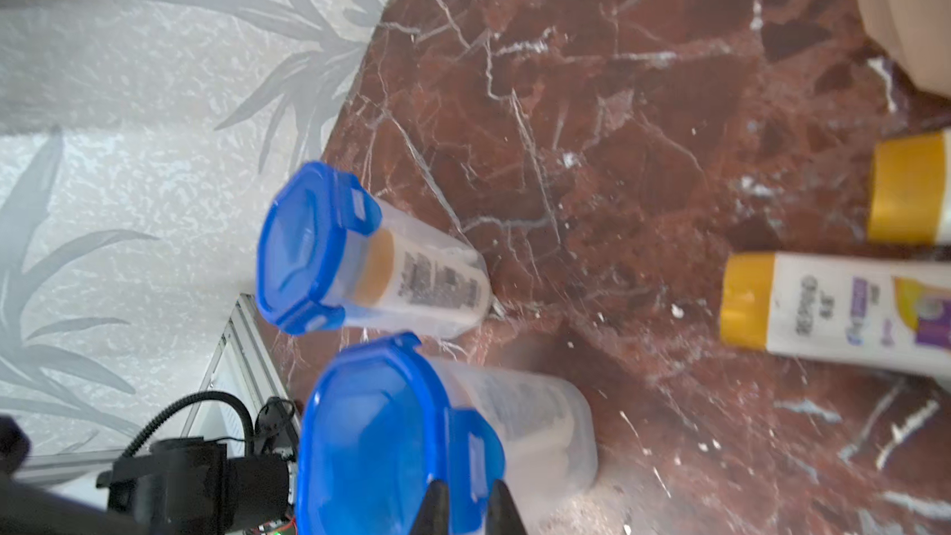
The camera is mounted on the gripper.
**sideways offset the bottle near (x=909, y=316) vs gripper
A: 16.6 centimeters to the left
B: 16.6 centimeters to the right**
B

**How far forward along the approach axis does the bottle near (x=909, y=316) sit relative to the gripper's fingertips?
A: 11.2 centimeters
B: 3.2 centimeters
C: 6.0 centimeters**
C

